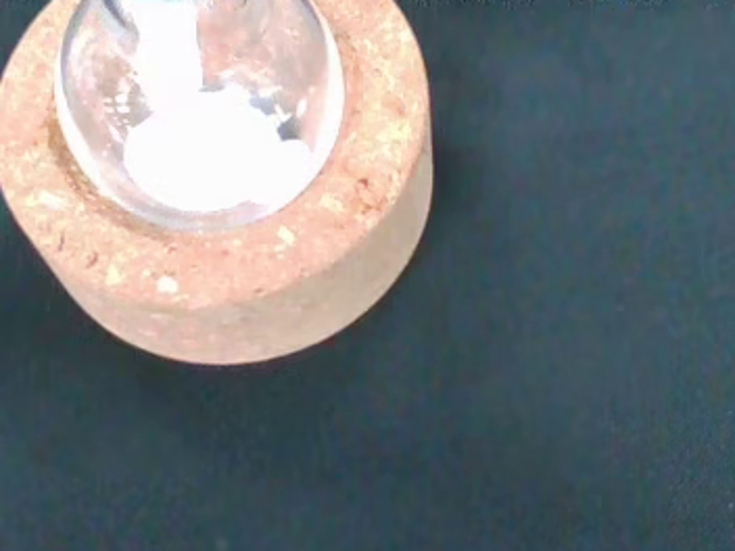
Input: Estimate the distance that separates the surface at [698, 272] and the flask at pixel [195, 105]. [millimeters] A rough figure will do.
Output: roughly 99 mm
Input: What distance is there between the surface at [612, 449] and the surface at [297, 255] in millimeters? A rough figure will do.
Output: roughly 66 mm
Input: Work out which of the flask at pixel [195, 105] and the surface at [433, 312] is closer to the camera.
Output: the flask at pixel [195, 105]
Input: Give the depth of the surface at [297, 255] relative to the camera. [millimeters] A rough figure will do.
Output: roughly 214 mm
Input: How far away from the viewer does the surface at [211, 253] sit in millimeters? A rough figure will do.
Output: roughly 214 mm
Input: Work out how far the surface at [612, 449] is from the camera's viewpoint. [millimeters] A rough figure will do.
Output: roughly 225 mm
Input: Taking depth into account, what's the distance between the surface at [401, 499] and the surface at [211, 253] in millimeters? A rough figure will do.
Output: roughly 55 mm
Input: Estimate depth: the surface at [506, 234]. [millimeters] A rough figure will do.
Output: roughly 245 mm
